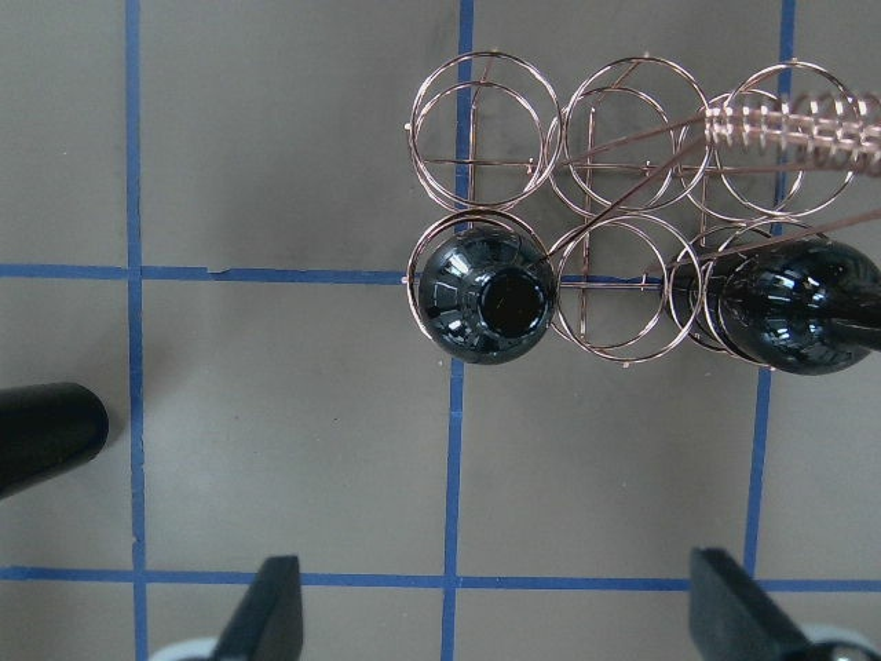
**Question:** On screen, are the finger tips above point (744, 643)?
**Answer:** yes

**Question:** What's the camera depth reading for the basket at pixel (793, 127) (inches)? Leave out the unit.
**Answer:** 6.3

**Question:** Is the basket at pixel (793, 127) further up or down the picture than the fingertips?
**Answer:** up

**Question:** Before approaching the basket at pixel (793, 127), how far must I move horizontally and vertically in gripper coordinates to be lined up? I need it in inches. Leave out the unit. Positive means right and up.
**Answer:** 3.0, 4.3

